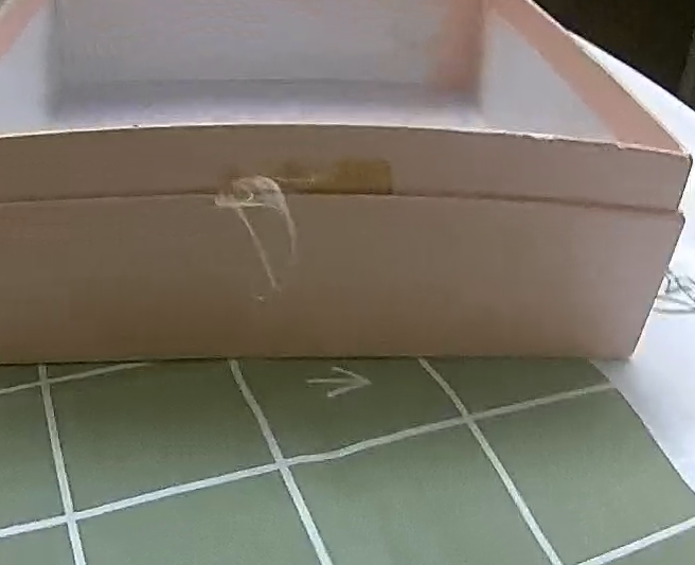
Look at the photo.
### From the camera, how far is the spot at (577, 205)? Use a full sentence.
The distance between the camera and the spot at (577, 205) comes out to 7.7 inches.

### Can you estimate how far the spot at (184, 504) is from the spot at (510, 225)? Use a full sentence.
distance from the spot at (510, 225) to the spot at (184, 504) is roughly 4.1 inches

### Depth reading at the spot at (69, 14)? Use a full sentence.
The range from the camera to the spot at (69, 14) is 12.6 inches.

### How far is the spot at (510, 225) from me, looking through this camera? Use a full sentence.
The photo places the spot at (510, 225) at a depth of 7.7 inches.

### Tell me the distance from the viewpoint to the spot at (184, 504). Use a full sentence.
In this image, the depth of the spot at (184, 504) is roughly 6.6 inches.

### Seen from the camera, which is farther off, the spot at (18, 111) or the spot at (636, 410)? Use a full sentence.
When the spot at (18, 111) and the spot at (636, 410) are compared by camera distance, the farther is the spot at (18, 111).

